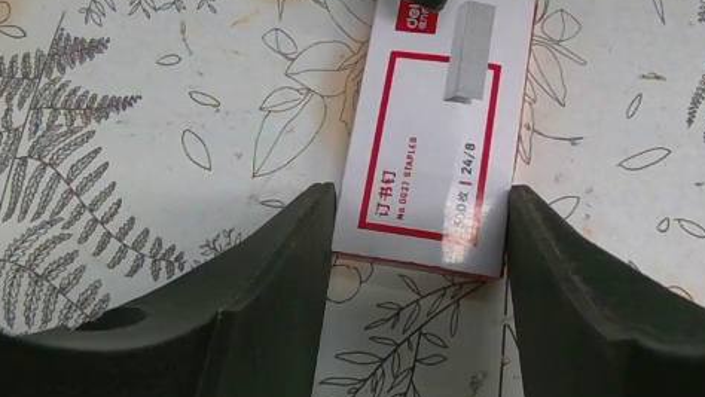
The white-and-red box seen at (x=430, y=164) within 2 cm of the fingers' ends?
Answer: Yes
